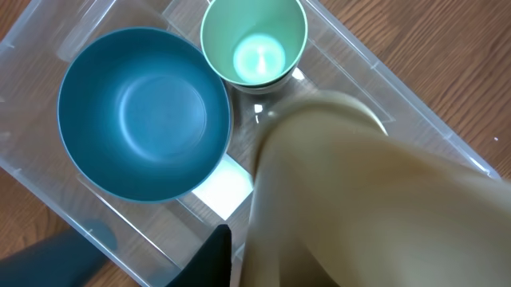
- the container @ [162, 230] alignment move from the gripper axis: left: 13.3 cm, then down: 19.8 cm
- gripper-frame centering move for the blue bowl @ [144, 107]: left: 13.4 cm, then down: 2.4 cm
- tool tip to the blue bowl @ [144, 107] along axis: 22.6 cm
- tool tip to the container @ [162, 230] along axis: 20.2 cm
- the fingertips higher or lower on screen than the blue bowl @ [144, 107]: lower
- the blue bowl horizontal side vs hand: left
